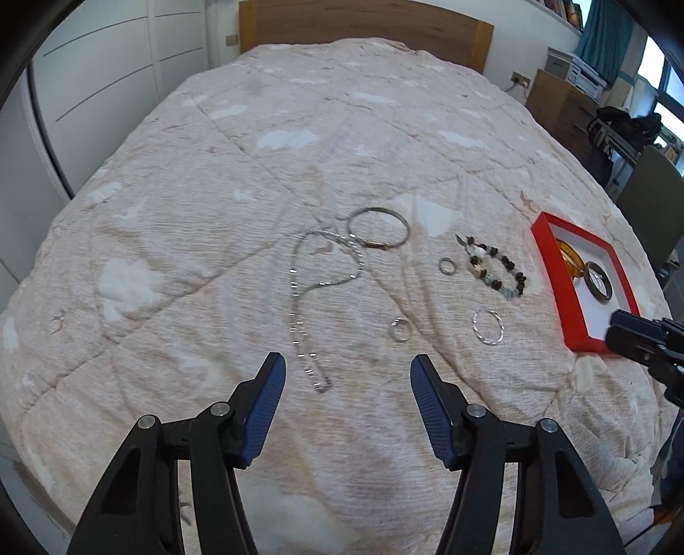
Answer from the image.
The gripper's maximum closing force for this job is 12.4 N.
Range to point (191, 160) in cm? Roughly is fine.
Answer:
34 cm
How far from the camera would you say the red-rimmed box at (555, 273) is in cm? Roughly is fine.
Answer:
26 cm
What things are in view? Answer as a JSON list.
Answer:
["bed", "headboard", "necklace", "bangles", "beaded bracelet", "rings", "red box", "robot grippers", "wardrobe", "printer", "curtain", "chair"]
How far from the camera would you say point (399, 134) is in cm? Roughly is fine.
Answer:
42 cm
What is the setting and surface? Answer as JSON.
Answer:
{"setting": "bedroom", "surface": "bed with a light patterned quilt"}
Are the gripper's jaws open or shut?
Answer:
open
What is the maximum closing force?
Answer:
12.4 N
